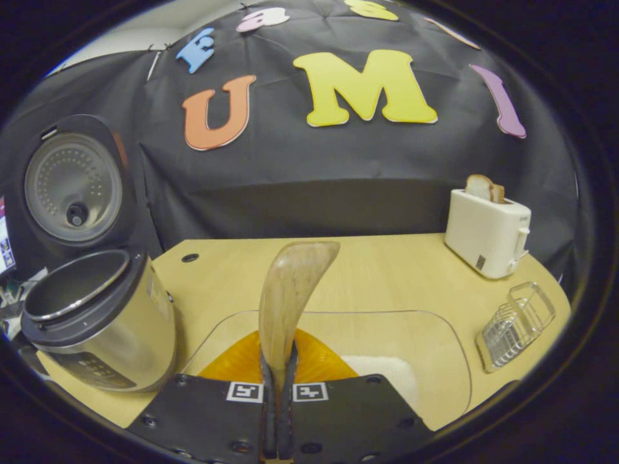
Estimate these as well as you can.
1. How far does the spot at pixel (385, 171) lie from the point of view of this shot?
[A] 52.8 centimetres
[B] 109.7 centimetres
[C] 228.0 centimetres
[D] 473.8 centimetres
[A] 52.8 centimetres
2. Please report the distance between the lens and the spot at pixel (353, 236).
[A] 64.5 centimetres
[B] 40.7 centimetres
[A] 64.5 centimetres
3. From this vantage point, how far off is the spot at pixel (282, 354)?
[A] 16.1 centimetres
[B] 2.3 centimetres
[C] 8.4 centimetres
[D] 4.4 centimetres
[C] 8.4 centimetres
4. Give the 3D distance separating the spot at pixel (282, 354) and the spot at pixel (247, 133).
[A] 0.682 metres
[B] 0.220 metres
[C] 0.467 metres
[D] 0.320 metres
[A] 0.682 metres
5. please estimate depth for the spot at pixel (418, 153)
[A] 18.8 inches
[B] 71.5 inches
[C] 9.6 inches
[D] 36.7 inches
[A] 18.8 inches
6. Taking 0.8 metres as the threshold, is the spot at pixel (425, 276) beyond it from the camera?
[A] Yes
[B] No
[B] No
